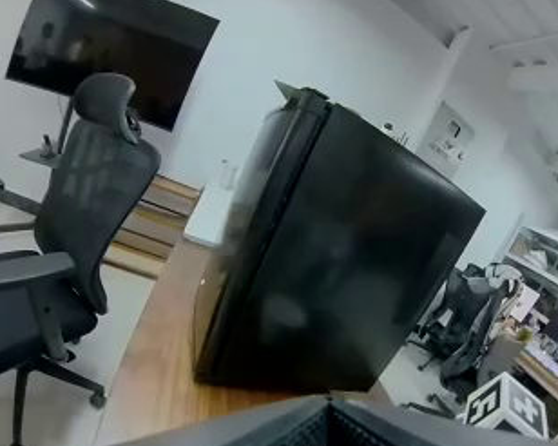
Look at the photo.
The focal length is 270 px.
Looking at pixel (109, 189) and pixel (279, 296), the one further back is pixel (109, 189).
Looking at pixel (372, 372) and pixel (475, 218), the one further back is pixel (372, 372).
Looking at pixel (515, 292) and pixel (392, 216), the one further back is pixel (515, 292).
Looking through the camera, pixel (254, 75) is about 72.9 inches away.
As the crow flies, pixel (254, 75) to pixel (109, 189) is 56.7 inches.
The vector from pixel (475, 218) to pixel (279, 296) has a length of 14.5 inches.
